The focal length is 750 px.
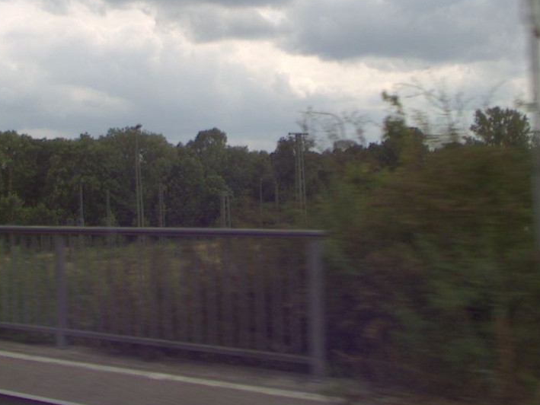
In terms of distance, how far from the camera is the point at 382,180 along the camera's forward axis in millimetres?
10172

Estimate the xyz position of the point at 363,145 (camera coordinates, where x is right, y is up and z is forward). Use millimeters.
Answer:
(1226, 736, 10091)

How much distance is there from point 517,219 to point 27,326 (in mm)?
4174

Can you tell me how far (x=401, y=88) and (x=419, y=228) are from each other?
5.76m

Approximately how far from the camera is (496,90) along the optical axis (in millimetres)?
11168

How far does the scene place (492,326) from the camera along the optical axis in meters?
5.15

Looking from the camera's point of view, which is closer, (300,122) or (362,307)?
(362,307)

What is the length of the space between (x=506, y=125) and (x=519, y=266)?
21.3 ft

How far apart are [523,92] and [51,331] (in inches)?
314

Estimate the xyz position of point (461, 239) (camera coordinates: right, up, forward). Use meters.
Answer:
(1.27, -0.24, 5.11)

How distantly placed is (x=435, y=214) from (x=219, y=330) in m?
1.90

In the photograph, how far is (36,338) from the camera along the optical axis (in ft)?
21.4

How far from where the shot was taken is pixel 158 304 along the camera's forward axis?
5.93 metres

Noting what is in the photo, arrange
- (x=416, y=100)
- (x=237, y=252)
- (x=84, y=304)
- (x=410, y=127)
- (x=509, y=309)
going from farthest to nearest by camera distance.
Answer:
(x=410, y=127)
(x=416, y=100)
(x=84, y=304)
(x=237, y=252)
(x=509, y=309)

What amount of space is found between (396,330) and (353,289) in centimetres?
41

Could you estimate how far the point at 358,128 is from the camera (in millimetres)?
10211

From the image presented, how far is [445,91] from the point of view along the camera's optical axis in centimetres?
1060

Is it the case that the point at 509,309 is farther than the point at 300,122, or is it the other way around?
the point at 300,122

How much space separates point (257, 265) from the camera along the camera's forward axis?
5812mm

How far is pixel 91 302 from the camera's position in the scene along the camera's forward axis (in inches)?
253

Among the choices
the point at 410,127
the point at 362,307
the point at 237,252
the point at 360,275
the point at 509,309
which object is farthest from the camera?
the point at 410,127

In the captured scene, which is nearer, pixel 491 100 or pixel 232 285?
pixel 232 285

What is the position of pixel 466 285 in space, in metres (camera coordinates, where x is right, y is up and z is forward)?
(1.27, -0.52, 5.00)
